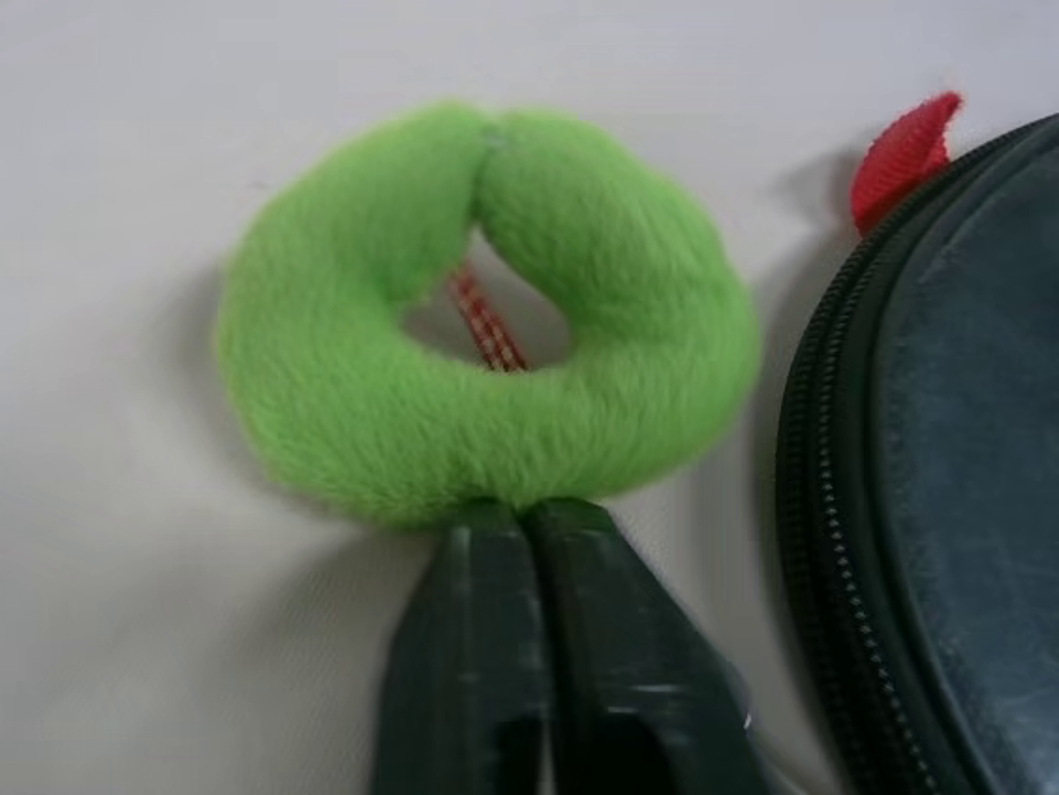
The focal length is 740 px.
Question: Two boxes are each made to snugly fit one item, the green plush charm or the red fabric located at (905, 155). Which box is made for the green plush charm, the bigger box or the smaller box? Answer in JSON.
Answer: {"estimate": "the bigger box"}

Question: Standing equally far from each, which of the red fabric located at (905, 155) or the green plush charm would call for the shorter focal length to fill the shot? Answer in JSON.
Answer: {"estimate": "the green plush charm"}

